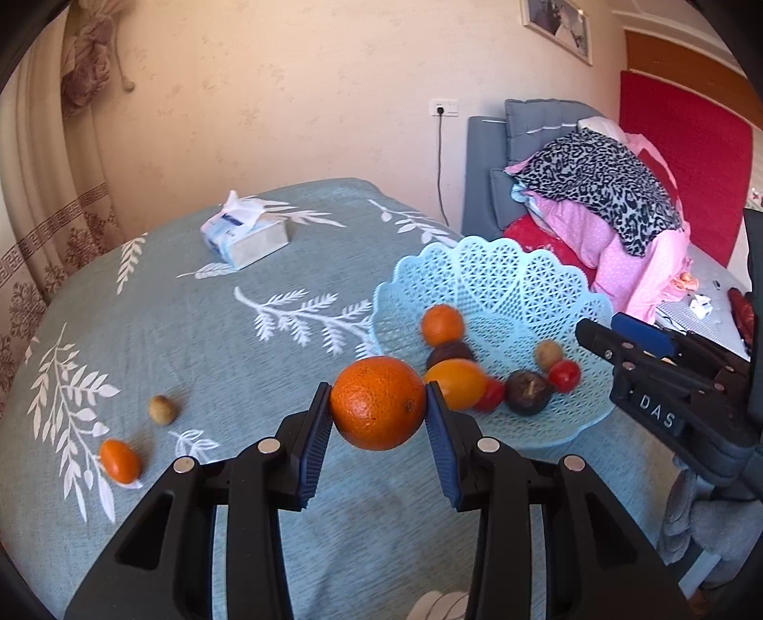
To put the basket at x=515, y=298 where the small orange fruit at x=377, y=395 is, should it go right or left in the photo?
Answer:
left
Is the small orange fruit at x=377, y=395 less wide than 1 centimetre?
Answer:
no
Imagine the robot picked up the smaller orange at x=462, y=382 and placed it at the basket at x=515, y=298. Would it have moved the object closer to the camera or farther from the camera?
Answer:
farther
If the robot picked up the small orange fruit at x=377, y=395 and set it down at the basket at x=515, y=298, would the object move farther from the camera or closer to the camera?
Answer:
farther
